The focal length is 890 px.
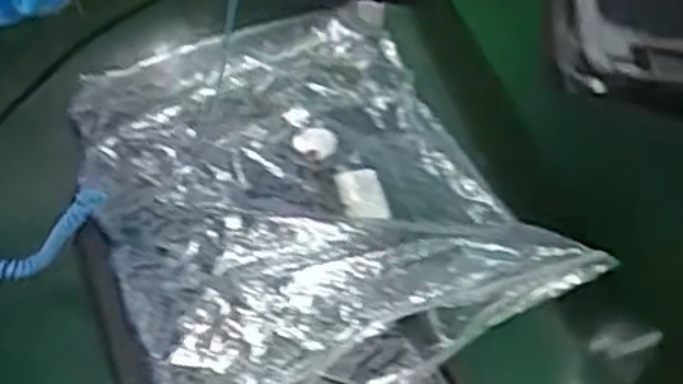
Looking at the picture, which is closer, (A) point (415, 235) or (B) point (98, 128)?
(A) point (415, 235)

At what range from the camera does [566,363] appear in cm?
45.4

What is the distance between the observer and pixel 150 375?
0.400 metres

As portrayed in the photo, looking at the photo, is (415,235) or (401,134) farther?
(401,134)

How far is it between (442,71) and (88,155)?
0.761ft

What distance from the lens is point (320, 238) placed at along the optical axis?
44.1 cm

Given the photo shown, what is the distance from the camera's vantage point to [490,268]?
0.431m

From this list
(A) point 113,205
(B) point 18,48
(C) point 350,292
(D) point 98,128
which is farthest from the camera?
(B) point 18,48

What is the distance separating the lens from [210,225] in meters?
0.447

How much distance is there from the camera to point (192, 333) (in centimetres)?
40.4

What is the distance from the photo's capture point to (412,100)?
1.798 feet

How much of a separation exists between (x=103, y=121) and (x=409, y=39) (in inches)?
7.88

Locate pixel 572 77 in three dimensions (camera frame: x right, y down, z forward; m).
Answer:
(0.095, -0.047, 0.373)

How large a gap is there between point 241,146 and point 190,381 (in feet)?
0.510

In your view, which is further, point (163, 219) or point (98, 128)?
point (98, 128)

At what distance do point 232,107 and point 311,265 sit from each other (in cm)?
14.5

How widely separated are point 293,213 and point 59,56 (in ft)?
0.695

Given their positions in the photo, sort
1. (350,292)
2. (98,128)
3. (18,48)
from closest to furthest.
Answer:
(350,292), (98,128), (18,48)

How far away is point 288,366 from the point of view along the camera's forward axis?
0.407m

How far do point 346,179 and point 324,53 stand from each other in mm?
117

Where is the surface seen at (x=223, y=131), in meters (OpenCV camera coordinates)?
(-0.067, -0.034, 0.504)

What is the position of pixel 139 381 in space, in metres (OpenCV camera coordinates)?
(-0.093, 0.087, 0.402)

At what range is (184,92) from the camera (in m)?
0.528
